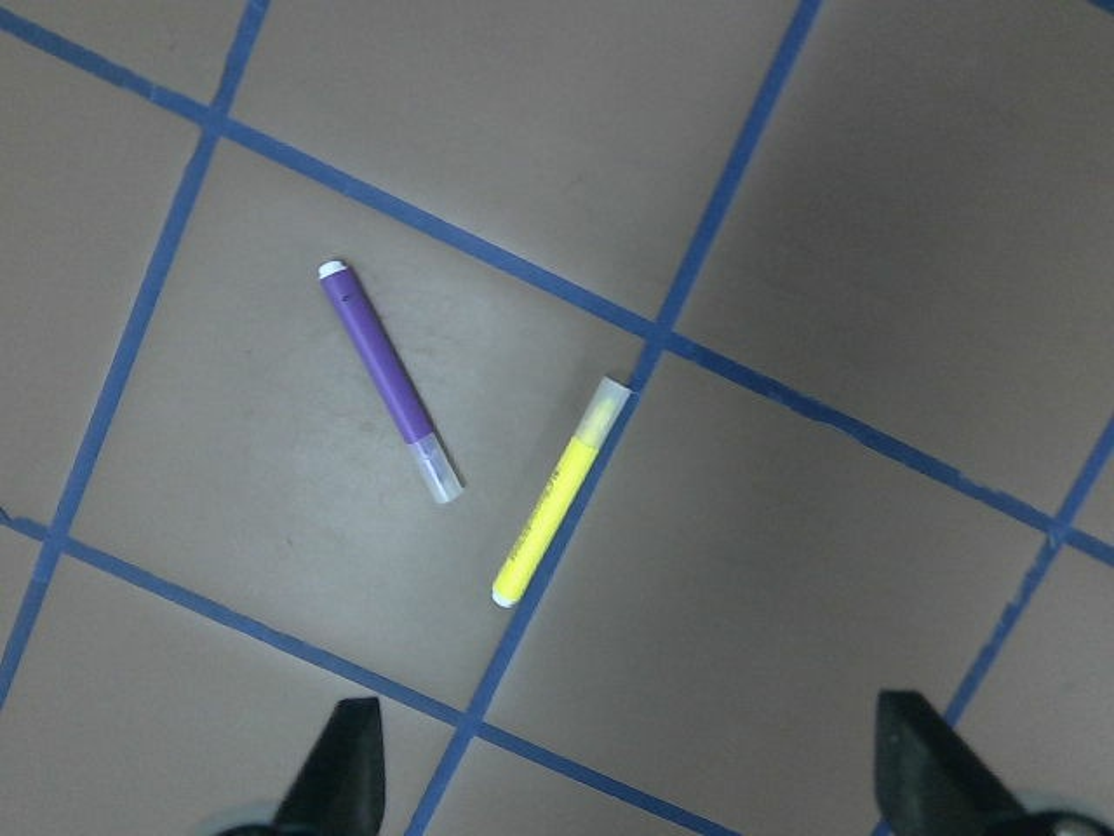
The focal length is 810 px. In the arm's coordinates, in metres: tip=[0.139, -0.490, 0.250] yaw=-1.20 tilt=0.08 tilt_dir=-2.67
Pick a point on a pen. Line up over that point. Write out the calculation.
Pen: pixel (342, 288)
Going straight down, the gripper lands at: (582, 441)
Gap right in the image: about -0.117 m
Gap up in the image: about 0.078 m
Image right, in the arm's axes = (cos(yaw), sin(yaw)) = (cos(-1.20), sin(-1.20)) = (0.362, -0.932)
Image up, in the arm's axes = (-sin(yaw), cos(yaw)) = (0.932, 0.362)
Move = gap right * image right + gap up * image up = -0.117 * (0.362, -0.932) + 0.078 * (0.932, 0.362) = (0.030, 0.137) m
Target = tip + move = (0.139, -0.490) + (0.030, 0.137) = (0.169, -0.353) m
Length of the move = sqrt(0.030^2 + 0.137^2) = 0.140 m
Lined up already (within 0.02 m)? 0.140 >= 0.02, so no
